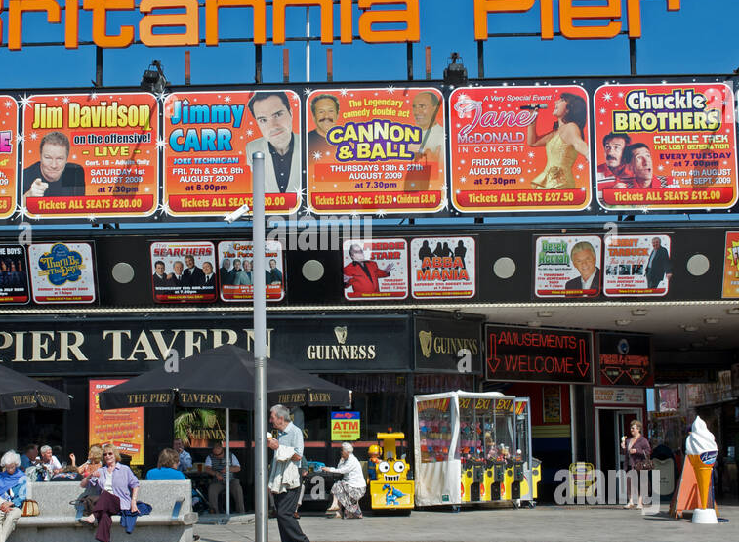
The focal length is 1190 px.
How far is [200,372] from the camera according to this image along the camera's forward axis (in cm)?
1857

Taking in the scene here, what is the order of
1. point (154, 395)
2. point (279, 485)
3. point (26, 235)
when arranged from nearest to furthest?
1. point (279, 485)
2. point (154, 395)
3. point (26, 235)

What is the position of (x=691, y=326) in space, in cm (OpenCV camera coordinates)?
(769, 133, 2883)

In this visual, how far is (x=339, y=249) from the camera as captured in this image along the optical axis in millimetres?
24218

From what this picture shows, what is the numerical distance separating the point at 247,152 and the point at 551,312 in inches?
294

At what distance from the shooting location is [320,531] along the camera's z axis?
19.0m

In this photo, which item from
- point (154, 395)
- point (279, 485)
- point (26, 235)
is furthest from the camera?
point (26, 235)

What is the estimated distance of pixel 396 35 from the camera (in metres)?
25.4

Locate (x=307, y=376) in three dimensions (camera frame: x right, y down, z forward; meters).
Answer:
(-1.03, 1.74, 19.63)

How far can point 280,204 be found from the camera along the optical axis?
943 inches

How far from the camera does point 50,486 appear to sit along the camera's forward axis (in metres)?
15.5

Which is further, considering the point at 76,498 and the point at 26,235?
the point at 26,235

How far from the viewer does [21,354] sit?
958 inches

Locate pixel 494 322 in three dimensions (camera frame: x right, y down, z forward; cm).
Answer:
(282, 117, 2710)

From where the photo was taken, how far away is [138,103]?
2419 centimetres

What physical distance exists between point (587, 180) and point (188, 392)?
1020cm

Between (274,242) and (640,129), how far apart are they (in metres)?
7.76

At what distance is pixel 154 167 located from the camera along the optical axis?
24.0 meters

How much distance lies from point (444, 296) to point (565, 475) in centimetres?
650

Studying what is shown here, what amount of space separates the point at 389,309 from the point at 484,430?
341cm

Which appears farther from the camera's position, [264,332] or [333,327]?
[333,327]

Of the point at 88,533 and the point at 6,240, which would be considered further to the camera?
the point at 6,240

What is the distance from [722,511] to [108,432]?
12531 mm
